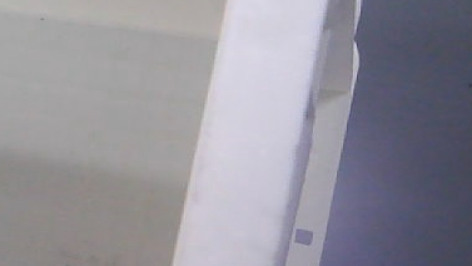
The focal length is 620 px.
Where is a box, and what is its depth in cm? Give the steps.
Pixel: (251, 181)
Opposite edges: (182, 218), (289, 240)
Apparent size = √((289 - 182)² + (240 - 218)²) = 109 px
Real size ≈ 1.6 cm
Distance from the camera = focal length × real size / apparent size = 620 × 1.6 / 109 = 9.1 cm
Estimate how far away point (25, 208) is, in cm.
34.0
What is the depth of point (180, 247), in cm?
9.0
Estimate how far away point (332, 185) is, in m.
0.24
